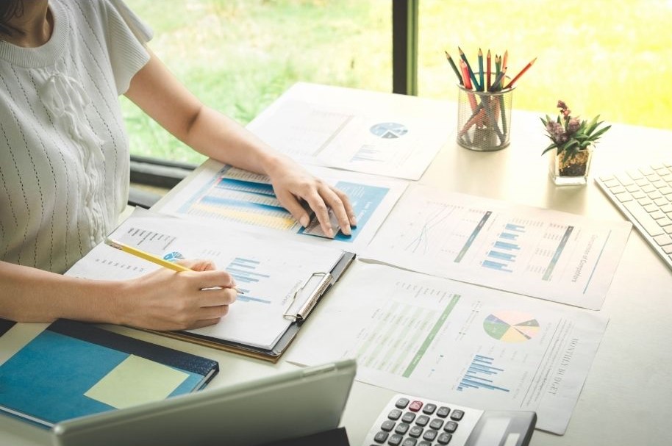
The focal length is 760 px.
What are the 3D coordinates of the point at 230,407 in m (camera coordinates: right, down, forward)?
(-0.10, 0.18, 0.75)

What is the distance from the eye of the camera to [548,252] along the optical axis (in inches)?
49.1

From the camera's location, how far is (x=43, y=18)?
53.6 inches

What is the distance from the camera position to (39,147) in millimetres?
1301

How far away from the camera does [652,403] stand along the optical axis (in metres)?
0.95

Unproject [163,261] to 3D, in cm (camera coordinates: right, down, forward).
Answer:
(-25, 6, 111)

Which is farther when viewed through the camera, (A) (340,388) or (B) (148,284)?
(B) (148,284)

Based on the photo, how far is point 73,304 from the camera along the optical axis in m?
1.12

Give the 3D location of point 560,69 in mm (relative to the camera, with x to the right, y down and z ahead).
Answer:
(906, -620, 3078)

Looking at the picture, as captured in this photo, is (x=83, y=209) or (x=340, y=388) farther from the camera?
(x=83, y=209)

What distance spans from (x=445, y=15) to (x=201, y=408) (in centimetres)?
266

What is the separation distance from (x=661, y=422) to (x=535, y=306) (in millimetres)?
253

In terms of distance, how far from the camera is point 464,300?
3.75 ft

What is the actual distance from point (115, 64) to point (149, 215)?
0.36 m

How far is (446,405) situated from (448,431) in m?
0.04

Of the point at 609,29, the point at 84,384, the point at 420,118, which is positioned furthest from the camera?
the point at 609,29

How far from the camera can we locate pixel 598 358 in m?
1.03

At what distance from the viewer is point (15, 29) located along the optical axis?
4.30 ft

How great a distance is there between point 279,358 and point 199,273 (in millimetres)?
171

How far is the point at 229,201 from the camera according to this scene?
4.68 feet

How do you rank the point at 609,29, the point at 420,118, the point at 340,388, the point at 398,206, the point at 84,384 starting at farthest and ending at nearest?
the point at 609,29 > the point at 420,118 > the point at 398,206 > the point at 84,384 > the point at 340,388

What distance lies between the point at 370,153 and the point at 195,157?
84.1 inches

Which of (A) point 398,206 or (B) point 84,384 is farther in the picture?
(A) point 398,206
